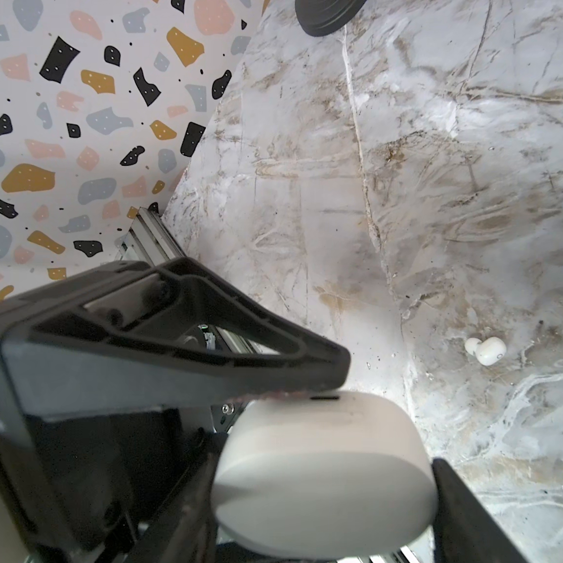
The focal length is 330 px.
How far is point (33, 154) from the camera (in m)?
0.467
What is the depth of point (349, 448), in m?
0.080
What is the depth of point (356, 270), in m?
0.328
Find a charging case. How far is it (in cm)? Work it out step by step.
Position in the image: (319, 471)
Edge pixels: (213, 489), (430, 465)
Apparent span = √((430 - 213)² + (489 - 465)²) = 218 px
Physical span ≈ 5.5 cm
Distance = focal length · physical span / apparent span = 330 · 5.5 / 218 = 8.3 cm
